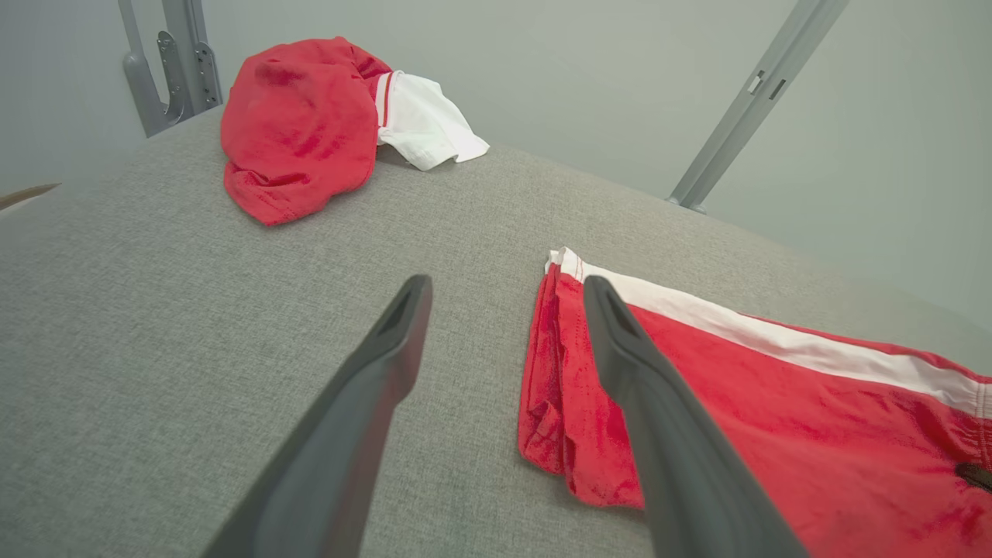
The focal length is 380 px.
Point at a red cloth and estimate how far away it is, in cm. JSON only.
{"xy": [301, 118], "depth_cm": 27.2}
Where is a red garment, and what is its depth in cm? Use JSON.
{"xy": [852, 417], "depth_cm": 22.3}
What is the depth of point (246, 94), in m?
0.292
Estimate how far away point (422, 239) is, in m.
0.260
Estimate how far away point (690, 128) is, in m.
0.641
